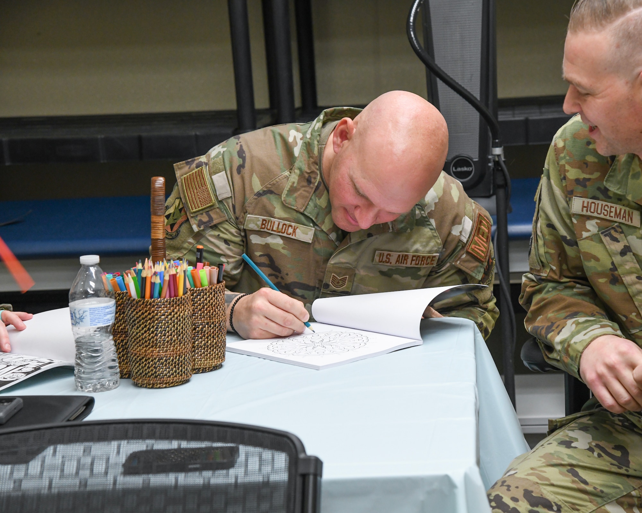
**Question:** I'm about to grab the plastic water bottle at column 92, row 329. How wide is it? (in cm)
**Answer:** 6.0

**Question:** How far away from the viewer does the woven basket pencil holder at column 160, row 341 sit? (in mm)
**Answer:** 1447

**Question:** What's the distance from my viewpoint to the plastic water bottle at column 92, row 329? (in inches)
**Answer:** 57.4

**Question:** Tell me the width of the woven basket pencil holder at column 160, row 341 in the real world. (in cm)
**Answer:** 9.3

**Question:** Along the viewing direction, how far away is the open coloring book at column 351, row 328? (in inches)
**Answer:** 68.7

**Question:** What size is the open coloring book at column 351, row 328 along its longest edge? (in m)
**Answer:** 0.442

